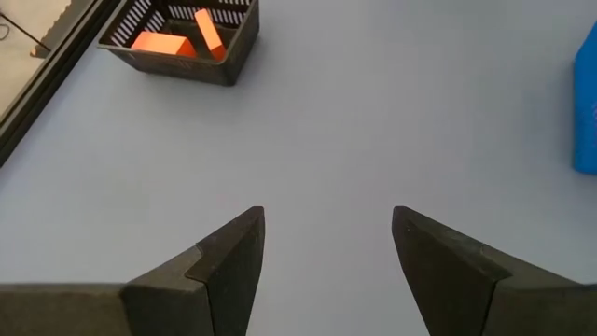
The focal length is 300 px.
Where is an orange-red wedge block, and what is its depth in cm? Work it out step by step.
Location: (156, 42)
Edges: (136, 39), (193, 47)
Apparent size = sqrt((193 - 136)**2 + (47 - 39)**2) = 58 px
Actual size ~ 6.6 cm
Depth = focal length * actual size / apparent size = 300 * 6.6 / 58 = 34.1 cm
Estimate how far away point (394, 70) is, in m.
0.317
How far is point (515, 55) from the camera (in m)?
0.305
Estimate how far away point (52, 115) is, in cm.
35.5
